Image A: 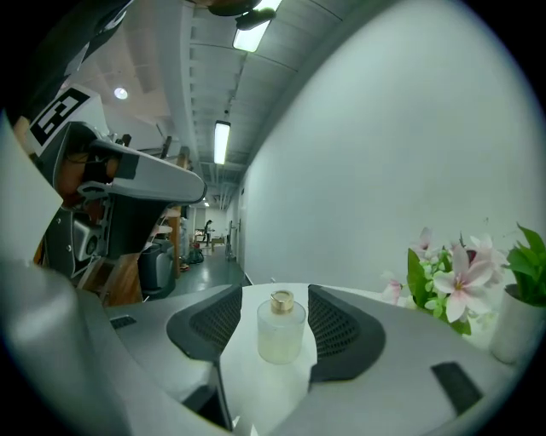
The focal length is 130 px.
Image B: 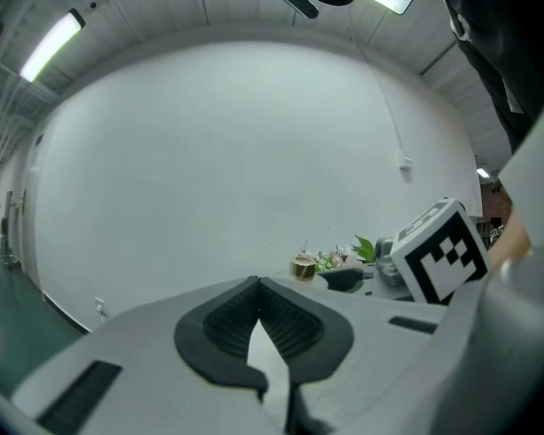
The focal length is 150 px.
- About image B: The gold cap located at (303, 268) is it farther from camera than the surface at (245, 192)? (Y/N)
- N.
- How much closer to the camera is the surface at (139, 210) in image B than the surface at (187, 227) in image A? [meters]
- 2.05 m.
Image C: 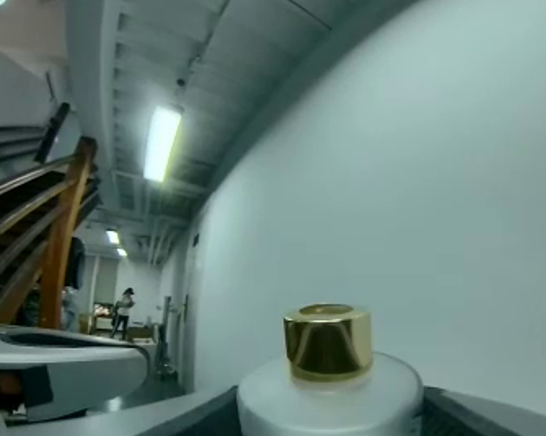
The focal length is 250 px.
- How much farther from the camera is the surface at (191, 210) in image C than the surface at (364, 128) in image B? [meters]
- 3.29 m.
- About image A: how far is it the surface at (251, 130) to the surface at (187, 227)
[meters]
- Roughly 2.45 m.
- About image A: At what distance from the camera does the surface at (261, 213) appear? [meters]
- Roughly 1.68 m.
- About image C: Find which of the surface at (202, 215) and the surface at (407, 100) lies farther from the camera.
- The surface at (202, 215).
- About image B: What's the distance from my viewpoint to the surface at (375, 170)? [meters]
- Roughly 0.67 m.
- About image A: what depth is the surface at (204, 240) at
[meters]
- Roughly 4.05 m.
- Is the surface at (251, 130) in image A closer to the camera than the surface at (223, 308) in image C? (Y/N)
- N.
